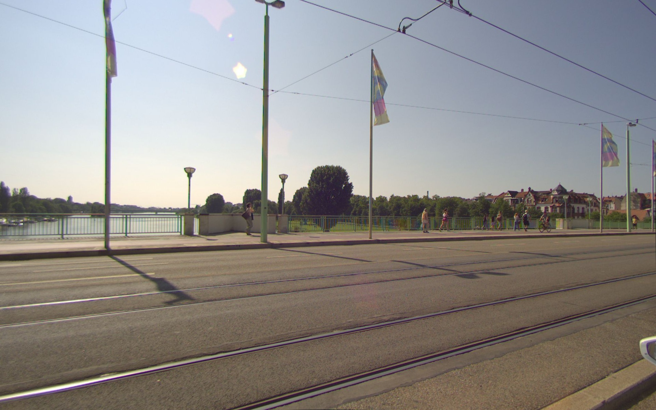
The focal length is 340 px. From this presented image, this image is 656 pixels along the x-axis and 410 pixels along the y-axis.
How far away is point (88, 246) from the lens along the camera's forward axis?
38.7ft

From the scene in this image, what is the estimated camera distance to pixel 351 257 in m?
10.8

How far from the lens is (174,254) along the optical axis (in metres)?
11.2

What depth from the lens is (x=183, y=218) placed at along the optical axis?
17.8 m

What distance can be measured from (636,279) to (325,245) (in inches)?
395

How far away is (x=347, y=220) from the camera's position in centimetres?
2315

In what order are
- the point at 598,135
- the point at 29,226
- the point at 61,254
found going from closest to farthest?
the point at 61,254 → the point at 29,226 → the point at 598,135

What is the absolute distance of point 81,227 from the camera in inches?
614

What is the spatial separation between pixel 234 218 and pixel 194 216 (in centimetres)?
283

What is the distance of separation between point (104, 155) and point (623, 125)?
148ft

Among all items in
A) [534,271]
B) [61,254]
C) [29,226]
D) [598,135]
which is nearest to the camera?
[534,271]

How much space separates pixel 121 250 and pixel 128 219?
5359 millimetres

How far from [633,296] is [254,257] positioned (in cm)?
907

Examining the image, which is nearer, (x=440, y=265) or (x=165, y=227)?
(x=440, y=265)

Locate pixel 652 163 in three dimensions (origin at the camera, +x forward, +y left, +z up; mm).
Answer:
(37563, -35901, 4666)

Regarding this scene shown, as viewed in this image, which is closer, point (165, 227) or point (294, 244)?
point (294, 244)

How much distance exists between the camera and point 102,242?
1273cm

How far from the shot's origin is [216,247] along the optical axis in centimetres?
1372

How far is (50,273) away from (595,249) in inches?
682

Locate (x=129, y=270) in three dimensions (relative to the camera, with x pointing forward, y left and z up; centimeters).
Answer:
(812, 485, -145)

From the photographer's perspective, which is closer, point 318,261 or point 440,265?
point 440,265

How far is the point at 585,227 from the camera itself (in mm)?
34693

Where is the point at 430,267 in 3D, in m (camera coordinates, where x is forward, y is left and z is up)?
(8.25, -2.45, -1.42)
